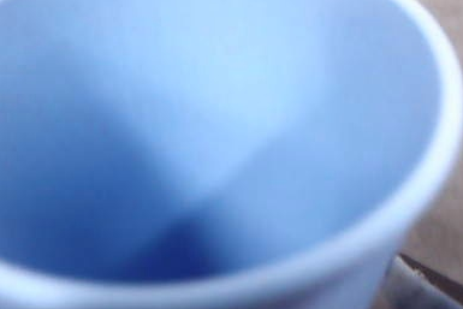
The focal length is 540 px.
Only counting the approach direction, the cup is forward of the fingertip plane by 1.5 cm.
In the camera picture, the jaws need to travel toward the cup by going up.
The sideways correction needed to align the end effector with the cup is 0.6 cm left.
